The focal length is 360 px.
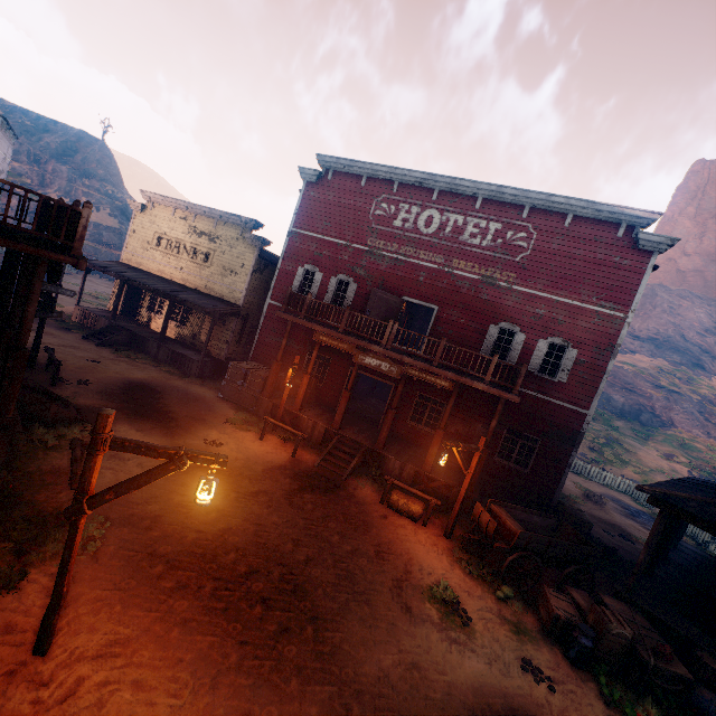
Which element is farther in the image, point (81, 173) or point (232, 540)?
point (81, 173)

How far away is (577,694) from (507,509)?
4.57 meters

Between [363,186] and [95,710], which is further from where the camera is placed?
[363,186]

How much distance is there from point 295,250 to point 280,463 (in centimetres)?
1144

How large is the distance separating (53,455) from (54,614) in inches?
215

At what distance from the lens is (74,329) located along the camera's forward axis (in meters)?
20.0

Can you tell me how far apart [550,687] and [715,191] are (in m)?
105

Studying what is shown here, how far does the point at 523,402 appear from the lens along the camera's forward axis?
1502 centimetres

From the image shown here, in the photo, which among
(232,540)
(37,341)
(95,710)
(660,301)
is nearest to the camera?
(95,710)

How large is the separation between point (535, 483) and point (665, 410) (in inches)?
1570

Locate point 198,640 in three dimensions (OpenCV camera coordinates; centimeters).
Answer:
(-247, 438, 555)

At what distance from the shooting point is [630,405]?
43.0 metres

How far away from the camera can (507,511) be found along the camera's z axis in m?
11.1

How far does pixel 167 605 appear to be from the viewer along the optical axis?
5.94 m

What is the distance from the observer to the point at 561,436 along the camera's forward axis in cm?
1452

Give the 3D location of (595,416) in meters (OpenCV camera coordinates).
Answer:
(26.11, 6.45, 39.31)

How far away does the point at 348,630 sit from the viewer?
6.66m

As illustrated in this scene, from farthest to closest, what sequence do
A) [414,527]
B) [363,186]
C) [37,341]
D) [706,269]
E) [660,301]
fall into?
[706,269] → [660,301] → [363,186] → [37,341] → [414,527]

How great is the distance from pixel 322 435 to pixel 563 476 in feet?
32.4

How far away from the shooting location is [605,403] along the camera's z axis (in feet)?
141

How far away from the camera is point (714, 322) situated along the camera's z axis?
62250 mm

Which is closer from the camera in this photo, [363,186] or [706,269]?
[363,186]

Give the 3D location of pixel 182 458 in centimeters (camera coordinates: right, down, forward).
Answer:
(-227, 130, 465)
